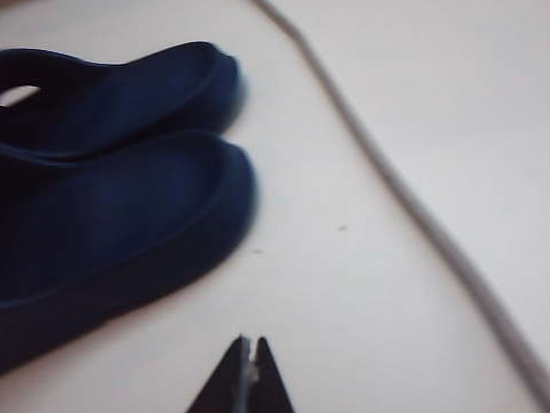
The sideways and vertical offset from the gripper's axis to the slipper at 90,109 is 5.3 inches to the left and 2.9 inches down.
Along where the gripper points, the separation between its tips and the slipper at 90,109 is 9.4 inches.
